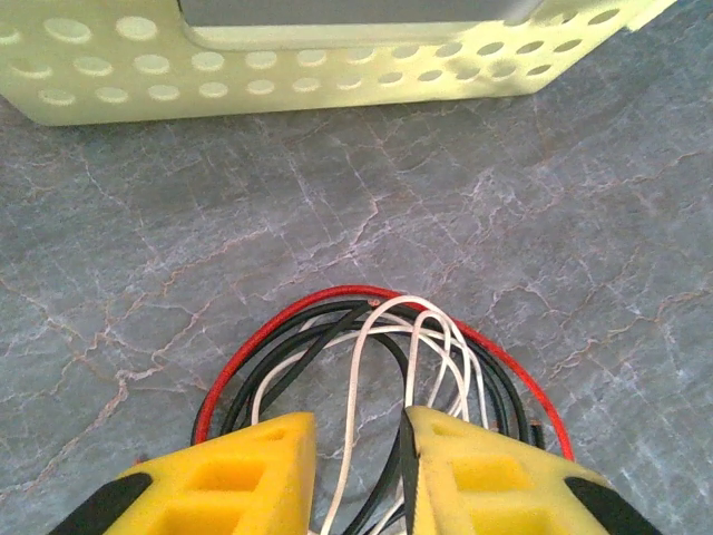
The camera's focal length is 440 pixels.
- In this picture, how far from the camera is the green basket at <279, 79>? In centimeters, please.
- 13.6 centimeters
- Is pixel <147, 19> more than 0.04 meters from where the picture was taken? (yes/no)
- yes
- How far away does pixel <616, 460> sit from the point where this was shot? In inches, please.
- 6.7 inches
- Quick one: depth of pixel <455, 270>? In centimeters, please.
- 16.8 centimeters
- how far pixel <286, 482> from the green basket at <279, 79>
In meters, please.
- 0.116 meters
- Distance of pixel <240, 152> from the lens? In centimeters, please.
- 16.0 centimeters
